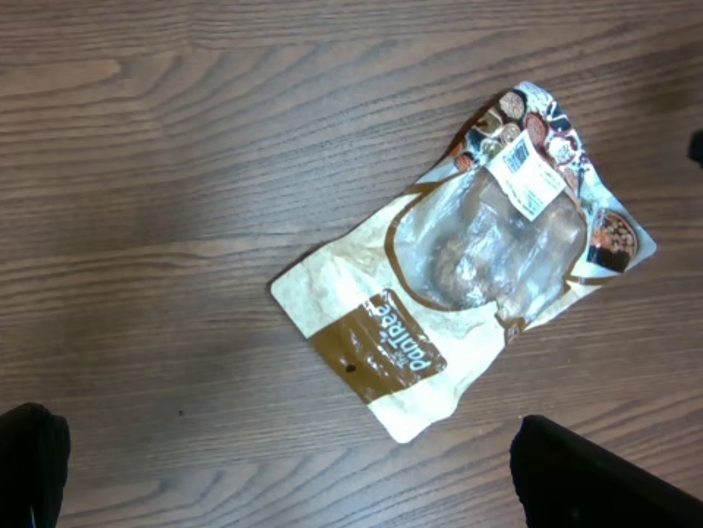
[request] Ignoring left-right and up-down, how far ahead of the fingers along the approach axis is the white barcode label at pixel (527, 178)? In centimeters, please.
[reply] 24.4cm in the pointing direction.
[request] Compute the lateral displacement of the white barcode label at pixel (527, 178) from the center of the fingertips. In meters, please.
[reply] Estimate: 0.163m right.
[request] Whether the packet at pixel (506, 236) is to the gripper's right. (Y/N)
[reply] Y
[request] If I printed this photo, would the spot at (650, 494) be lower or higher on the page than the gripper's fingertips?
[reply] In the photo, the spot at (650, 494) appears lower than the gripper's fingertips.
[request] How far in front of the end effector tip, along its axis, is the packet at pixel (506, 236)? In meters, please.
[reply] 0.227m or so.
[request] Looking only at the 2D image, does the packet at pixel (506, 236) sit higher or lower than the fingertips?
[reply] In the 2D image, the packet at pixel (506, 236) appears higher than the fingertips.
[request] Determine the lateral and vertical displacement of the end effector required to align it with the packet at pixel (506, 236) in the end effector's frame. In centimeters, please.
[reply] Shift 14.8cm right and 5.2cm down.
